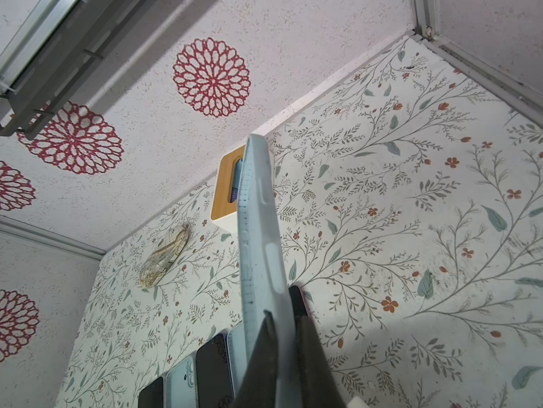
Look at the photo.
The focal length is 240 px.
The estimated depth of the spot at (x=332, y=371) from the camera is 30 cm.
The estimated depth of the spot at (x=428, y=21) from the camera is 48 cm.
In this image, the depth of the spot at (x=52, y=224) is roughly 80 cm.
